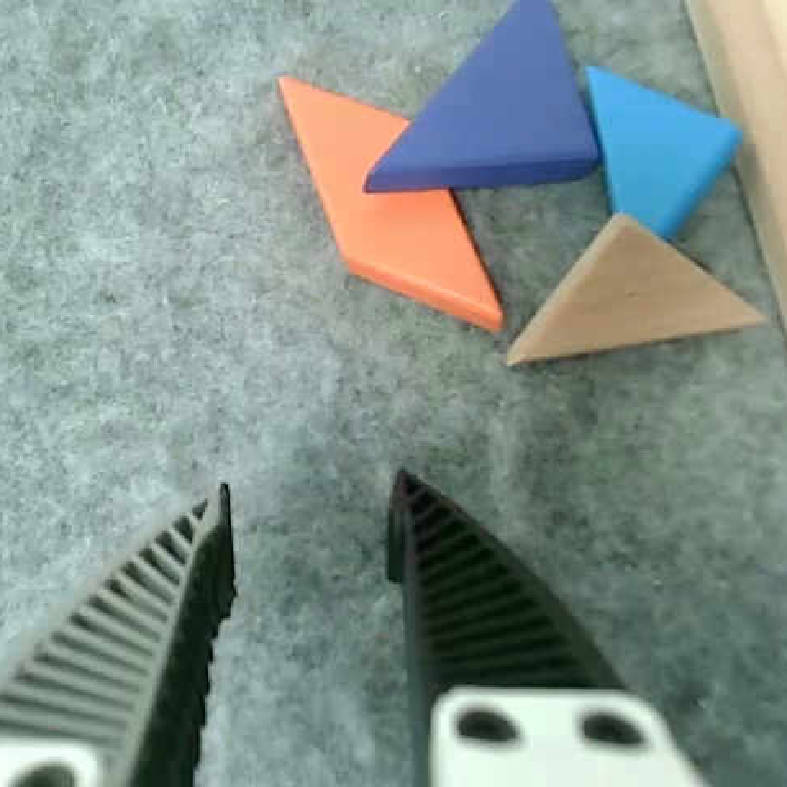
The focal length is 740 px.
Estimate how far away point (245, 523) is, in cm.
14.0
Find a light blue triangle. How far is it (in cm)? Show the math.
Pixel: (655, 148)
Edge pixels: (618, 211), (666, 96)
Size in the image = sqrt((666 - 618)^2 + (211 - 96)^2) = 125 px
Physical size: about 2.3 cm
Distance = focal length * physical size / size in the image = 740 * 2.3 / 125 = 13.6 cm
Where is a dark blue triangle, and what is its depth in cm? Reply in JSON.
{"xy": [499, 115], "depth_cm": 14.3}
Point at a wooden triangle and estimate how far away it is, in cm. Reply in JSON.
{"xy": [630, 295], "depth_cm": 13.2}
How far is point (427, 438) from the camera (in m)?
0.140
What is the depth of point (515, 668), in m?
0.080
